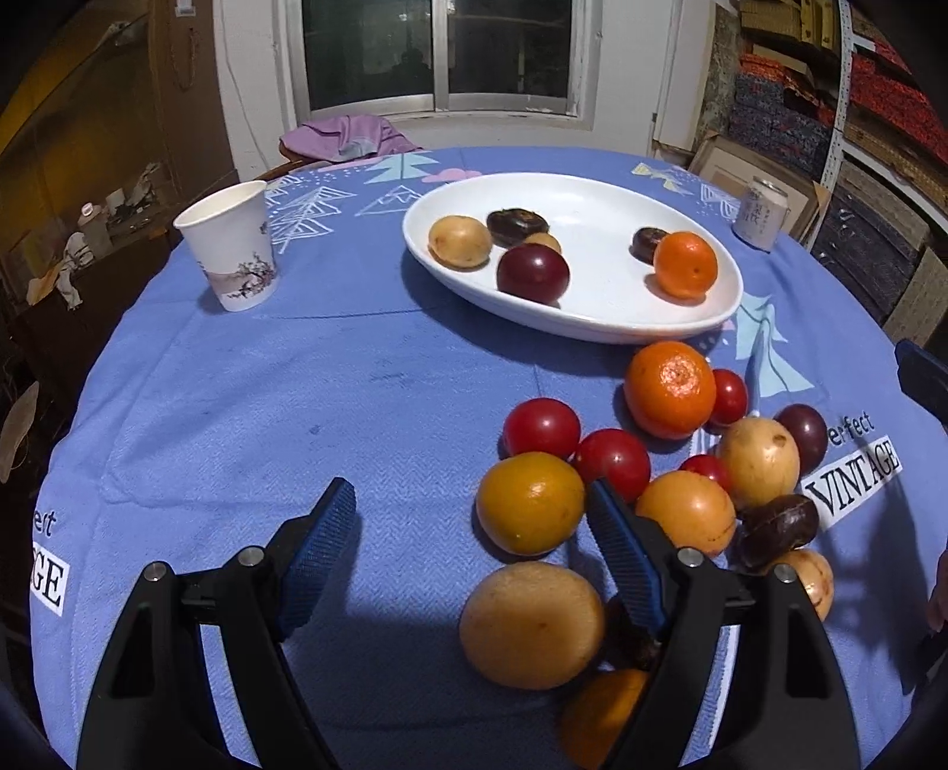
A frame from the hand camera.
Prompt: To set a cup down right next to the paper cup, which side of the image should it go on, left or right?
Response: Left

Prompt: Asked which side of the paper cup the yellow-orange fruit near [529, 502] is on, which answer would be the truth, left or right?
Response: Right

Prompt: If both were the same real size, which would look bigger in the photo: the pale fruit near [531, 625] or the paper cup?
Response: The pale fruit

